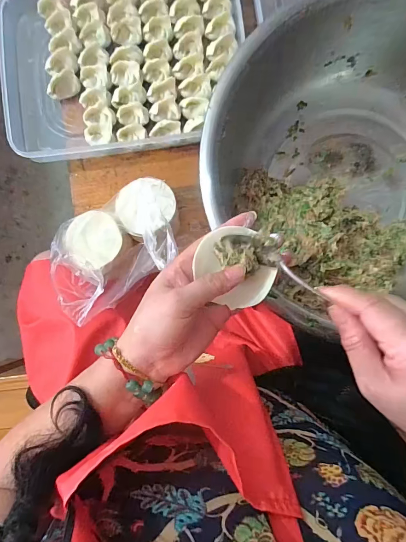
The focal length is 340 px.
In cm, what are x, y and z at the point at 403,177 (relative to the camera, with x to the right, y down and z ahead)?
(28.2, -13.1, 50.4)

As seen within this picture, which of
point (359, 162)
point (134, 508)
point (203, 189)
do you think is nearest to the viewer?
point (134, 508)

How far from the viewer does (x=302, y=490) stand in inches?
8.78

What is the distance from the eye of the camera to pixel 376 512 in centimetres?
21.5

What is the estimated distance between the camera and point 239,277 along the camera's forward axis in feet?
0.920

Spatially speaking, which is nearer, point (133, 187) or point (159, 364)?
point (159, 364)

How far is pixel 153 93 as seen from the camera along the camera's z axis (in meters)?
0.497

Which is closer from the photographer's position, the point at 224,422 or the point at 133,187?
the point at 224,422

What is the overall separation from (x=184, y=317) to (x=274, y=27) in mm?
315

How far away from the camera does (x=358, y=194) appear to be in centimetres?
49.6

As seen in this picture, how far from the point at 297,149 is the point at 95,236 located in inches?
12.13

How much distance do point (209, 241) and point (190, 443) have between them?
0.535 feet

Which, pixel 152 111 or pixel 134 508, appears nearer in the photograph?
pixel 134 508

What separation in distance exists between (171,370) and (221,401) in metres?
0.050

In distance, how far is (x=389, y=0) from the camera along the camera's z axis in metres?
0.405

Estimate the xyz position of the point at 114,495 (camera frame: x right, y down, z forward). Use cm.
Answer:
(-5.7, 14.5, 21.2)

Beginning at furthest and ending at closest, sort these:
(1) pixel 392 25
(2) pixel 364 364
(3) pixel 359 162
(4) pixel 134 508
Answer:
(3) pixel 359 162
(1) pixel 392 25
(2) pixel 364 364
(4) pixel 134 508

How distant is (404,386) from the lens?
0.220m

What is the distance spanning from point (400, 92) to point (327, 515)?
0.513 meters

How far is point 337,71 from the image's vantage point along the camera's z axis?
0.474 meters

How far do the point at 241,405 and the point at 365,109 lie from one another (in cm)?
44.9

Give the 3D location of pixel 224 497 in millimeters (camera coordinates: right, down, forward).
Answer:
(13, 145, 213)

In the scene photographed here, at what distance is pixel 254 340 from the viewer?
503 mm
